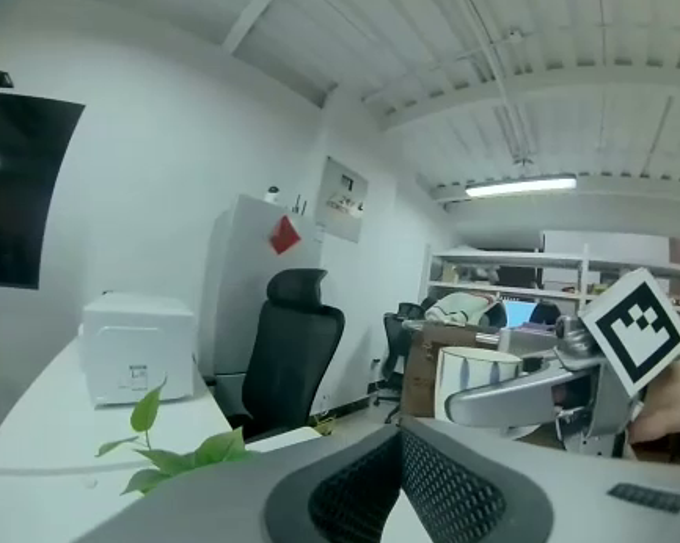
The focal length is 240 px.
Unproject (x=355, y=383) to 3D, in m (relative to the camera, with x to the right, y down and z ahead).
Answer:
(0.113, 1.021, 2.012)

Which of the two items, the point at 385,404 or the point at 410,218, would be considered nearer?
the point at 385,404

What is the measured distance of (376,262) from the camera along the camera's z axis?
219.7 cm

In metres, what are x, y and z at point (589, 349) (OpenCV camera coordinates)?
(0.171, 0.050, 0.100)

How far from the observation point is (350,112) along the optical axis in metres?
1.95

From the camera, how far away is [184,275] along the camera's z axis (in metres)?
1.39

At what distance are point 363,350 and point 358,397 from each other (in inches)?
18.31

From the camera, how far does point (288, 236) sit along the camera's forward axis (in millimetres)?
1247

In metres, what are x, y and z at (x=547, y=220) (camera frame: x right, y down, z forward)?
(2.687, -0.798, 2.392)

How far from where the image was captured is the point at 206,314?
1.20m

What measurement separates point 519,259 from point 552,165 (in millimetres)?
1173

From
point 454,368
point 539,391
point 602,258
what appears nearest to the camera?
point 539,391

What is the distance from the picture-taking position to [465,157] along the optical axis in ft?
7.82

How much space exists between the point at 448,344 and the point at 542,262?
261.3cm

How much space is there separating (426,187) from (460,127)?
110.2 cm

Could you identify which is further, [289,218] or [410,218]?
[410,218]

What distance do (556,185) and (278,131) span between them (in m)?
2.47

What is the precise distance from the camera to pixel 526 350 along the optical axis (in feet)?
1.28

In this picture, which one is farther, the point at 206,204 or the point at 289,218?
the point at 206,204

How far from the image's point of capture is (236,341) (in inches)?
42.20

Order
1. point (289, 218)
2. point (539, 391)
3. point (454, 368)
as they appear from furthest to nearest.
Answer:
1. point (289, 218)
2. point (454, 368)
3. point (539, 391)

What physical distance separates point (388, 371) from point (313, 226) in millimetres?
1472

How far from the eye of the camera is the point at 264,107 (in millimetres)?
1652
